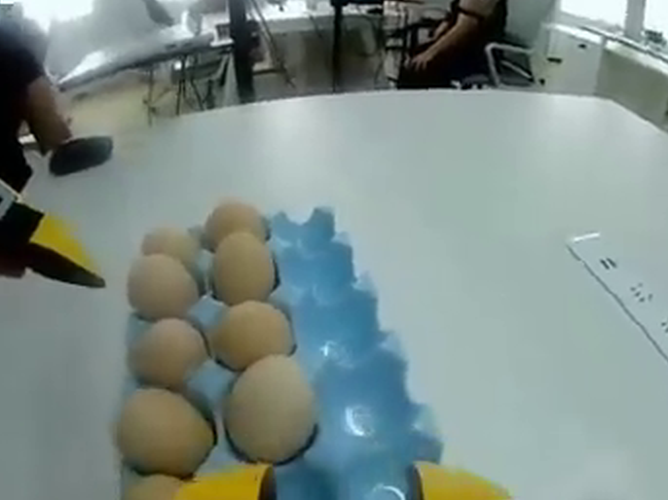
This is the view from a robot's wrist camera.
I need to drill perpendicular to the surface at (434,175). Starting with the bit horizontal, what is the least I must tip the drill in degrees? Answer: 90 deg
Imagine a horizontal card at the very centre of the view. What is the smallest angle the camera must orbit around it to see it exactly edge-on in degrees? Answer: 39 deg
